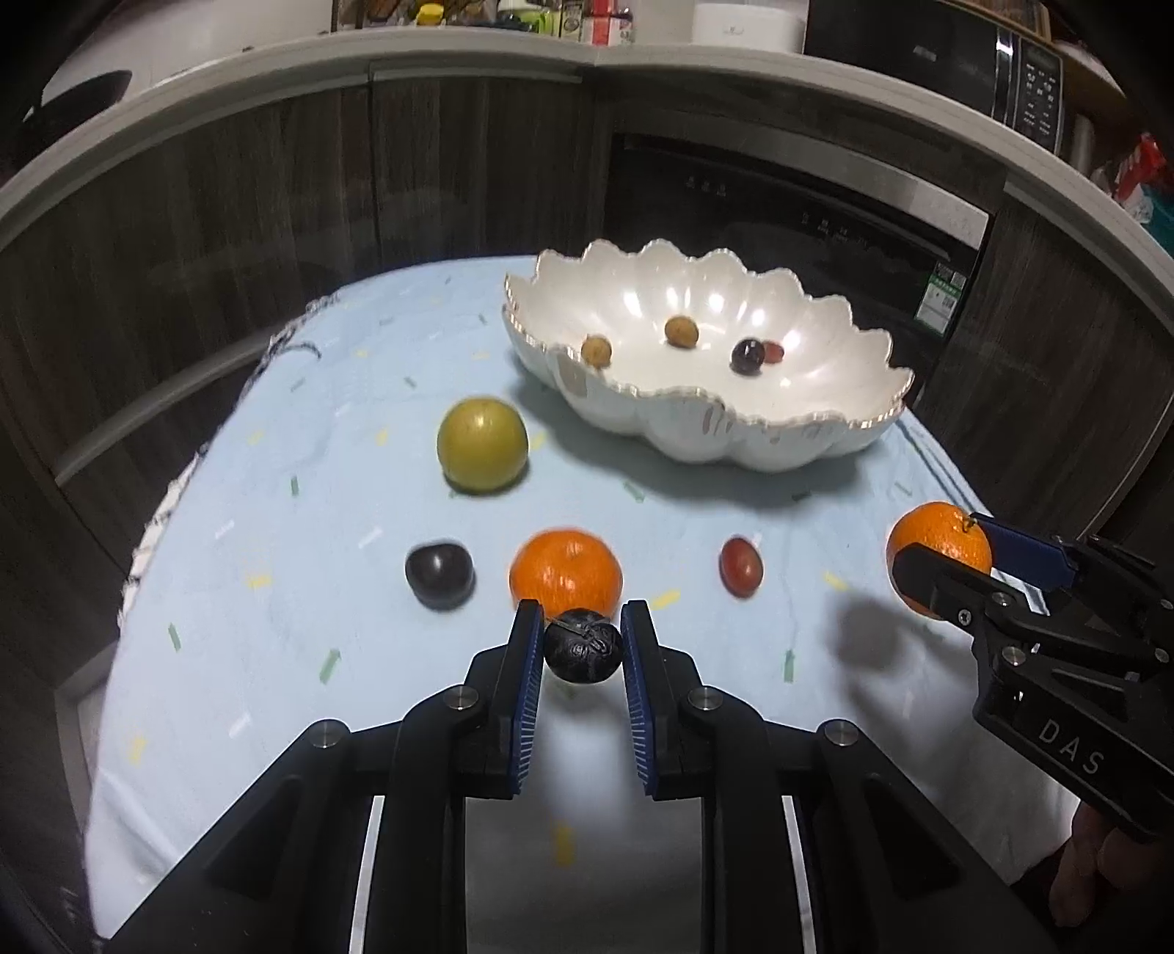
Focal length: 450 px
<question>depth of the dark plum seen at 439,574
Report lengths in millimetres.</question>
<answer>175 millimetres</answer>
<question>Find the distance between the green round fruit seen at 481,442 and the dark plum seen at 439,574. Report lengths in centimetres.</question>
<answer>7.0 centimetres</answer>
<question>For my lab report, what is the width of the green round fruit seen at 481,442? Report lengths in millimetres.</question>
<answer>47 millimetres</answer>
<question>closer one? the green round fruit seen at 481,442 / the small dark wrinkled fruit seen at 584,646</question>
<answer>the small dark wrinkled fruit</answer>
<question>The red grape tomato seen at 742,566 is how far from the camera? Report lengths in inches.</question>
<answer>7.6 inches</answer>
